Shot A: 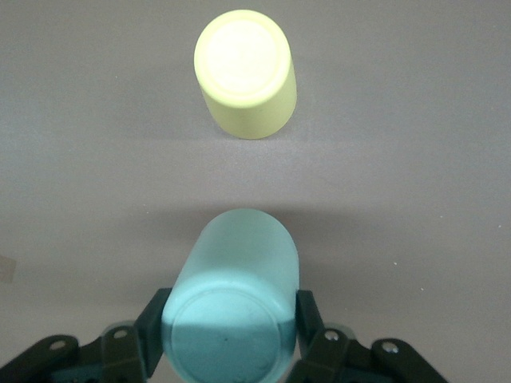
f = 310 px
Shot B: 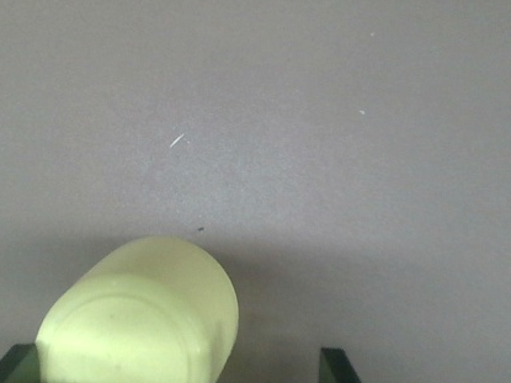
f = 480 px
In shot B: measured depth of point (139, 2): 0.23 meters
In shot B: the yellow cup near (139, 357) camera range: 0.14 meters
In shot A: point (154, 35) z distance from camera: 0.26 meters
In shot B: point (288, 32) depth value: 0.24 meters
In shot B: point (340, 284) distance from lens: 0.23 meters
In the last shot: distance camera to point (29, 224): 0.22 meters
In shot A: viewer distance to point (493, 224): 0.26 meters
